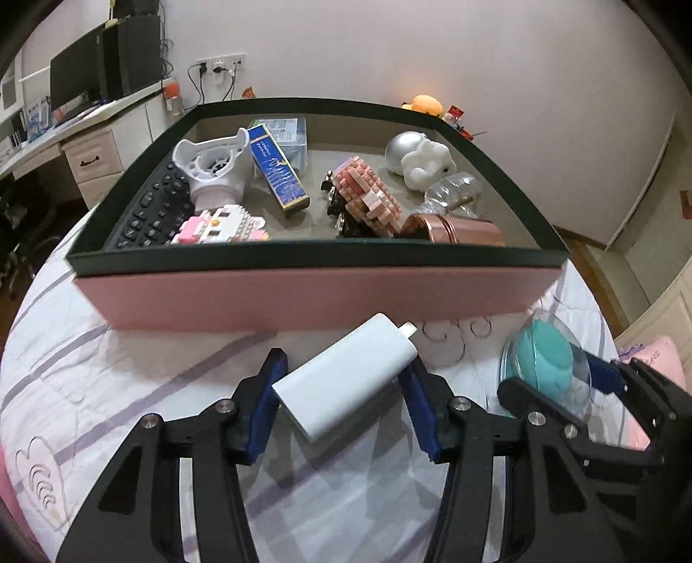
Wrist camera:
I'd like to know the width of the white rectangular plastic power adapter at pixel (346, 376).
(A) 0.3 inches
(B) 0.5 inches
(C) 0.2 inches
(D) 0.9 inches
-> D
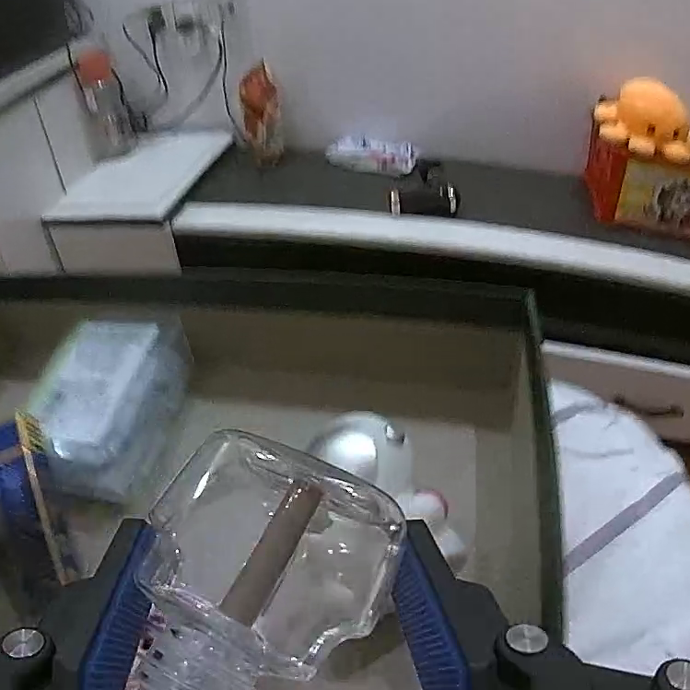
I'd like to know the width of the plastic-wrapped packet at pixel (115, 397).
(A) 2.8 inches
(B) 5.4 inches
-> A
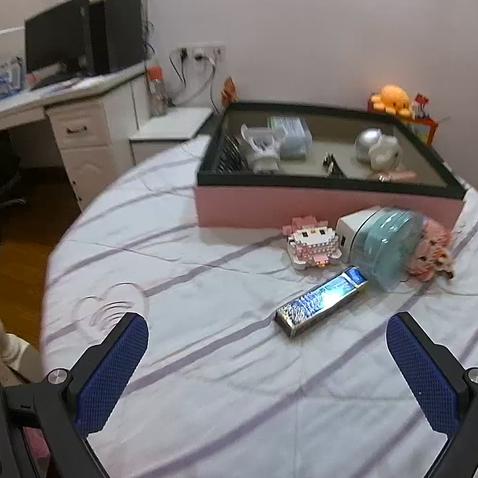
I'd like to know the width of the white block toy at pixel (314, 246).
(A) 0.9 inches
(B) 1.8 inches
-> B
